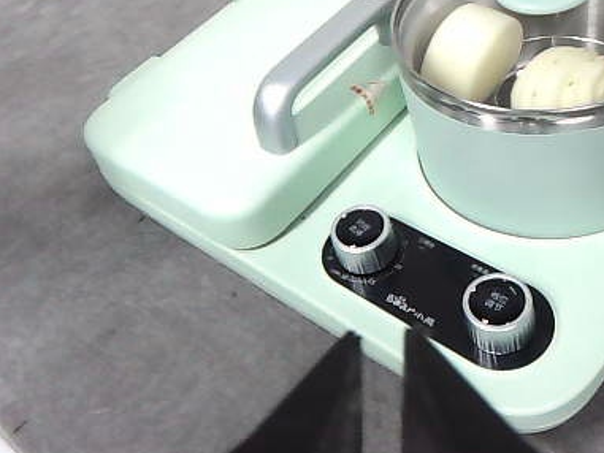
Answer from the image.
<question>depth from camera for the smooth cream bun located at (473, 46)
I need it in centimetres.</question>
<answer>37 cm</answer>
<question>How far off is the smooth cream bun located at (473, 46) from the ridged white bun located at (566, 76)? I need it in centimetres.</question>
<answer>5 cm</answer>
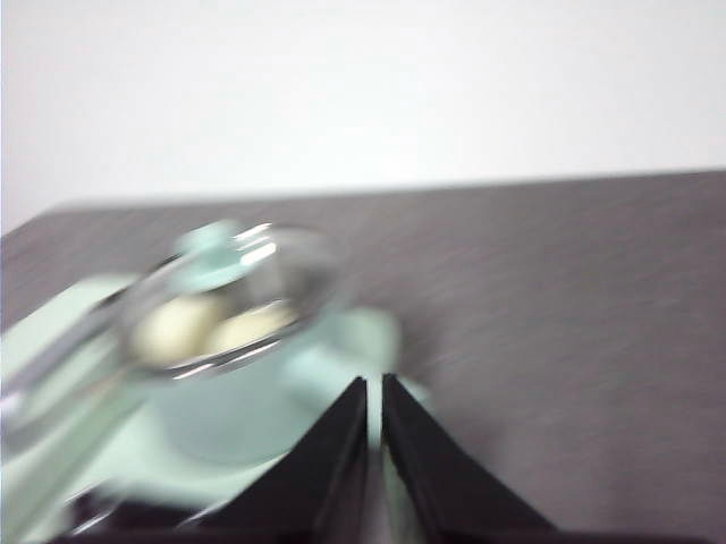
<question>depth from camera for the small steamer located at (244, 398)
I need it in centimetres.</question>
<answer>31 cm</answer>
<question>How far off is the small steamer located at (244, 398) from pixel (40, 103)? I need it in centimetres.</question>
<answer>88 cm</answer>
